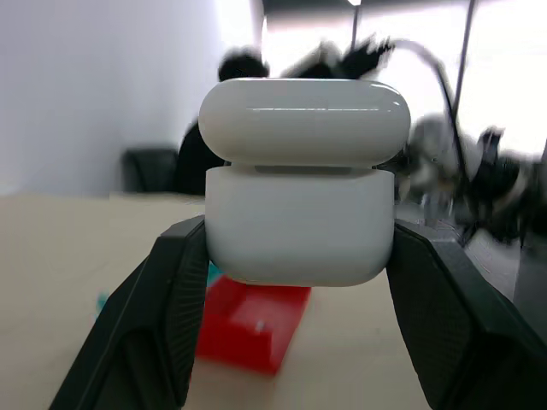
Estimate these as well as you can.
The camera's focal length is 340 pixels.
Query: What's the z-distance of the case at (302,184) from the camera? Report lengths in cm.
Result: 8.5 cm
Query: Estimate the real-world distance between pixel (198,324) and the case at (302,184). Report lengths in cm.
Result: 4.3 cm
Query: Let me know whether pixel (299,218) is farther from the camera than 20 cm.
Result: no
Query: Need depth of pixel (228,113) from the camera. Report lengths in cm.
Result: 7.8 cm
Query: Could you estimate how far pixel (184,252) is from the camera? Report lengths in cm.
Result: 7.3 cm
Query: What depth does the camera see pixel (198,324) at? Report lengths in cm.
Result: 8.0 cm
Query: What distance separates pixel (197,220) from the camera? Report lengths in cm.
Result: 9.3 cm
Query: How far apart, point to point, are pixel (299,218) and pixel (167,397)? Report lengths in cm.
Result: 4.8 cm
